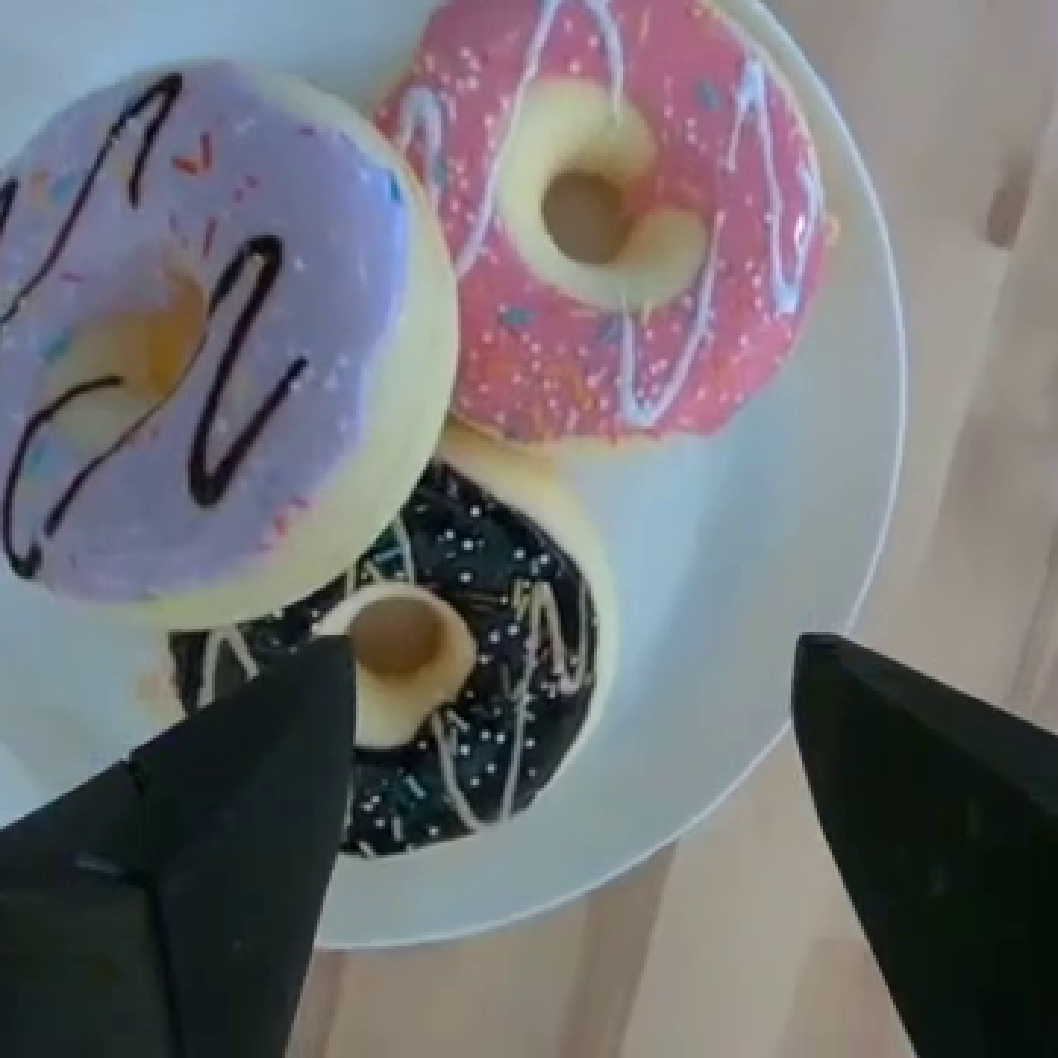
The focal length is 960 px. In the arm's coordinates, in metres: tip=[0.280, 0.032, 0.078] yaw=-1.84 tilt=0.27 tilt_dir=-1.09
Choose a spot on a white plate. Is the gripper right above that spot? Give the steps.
White plate: at (742, 515)
Where the gripper would land: (504, 576)
Offset right in the image: about 0.056 m
Offset up in the image: about 0.004 m
Image right, in the arm's axes = (cos(yaw), sin(yaw)) = (cos(-1.84), sin(-1.84)) = (-0.266, -0.964)
Image up, in the arm's axes = (-sin(yaw), cos(yaw)) = (0.964, -0.266)
Move = offset right * image right + offset up * image up = 0.056 * (-0.266, -0.964) + 0.004 * (0.964, -0.266) = (-0.011, -0.055) m
Target = tip + move = (0.280, 0.032) + (-0.011, -0.055) = (0.269, -0.023) m
Distance to move = sqrt((-0.011)^2 + (-0.055)^2) = 0.056 m
Lined up (within 0.02 m)? 0.056 >= 0.02, so no
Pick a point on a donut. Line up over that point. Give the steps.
Donut: at (201, 324)
Where the gripper would land: (504, 576)
Offset right in the image: about -0.044 m
Offset up in the image: about 0.041 m
Image right, in the arm's axes = (cos(yaw), sin(yaw)) = (cos(-1.84), sin(-1.84)) = (-0.266, -0.964)
Image up, in the arm's axes = (-sin(yaw), cos(yaw)) = (0.964, -0.266)
Move = offset right * image right + offset up * image up = -0.044 * (-0.266, -0.964) + 0.041 * (0.964, -0.266) = (0.051, 0.032) m
Target = tip + move = (0.280, 0.032) + (0.051, 0.032) = (0.331, 0.064) m
Distance to move = sqrt(0.051^2 + 0.032^2) = 0.060 m
Already lined up (within 0.02 m)? 0.060 >= 0.02, so no
